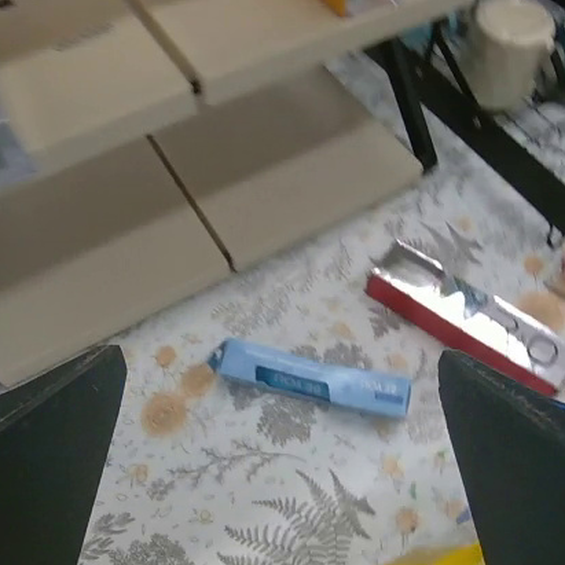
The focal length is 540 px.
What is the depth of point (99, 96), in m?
0.334
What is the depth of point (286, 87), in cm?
63.6
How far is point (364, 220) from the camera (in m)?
0.573
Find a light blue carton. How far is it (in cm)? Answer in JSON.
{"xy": [375, 393], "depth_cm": 44.0}
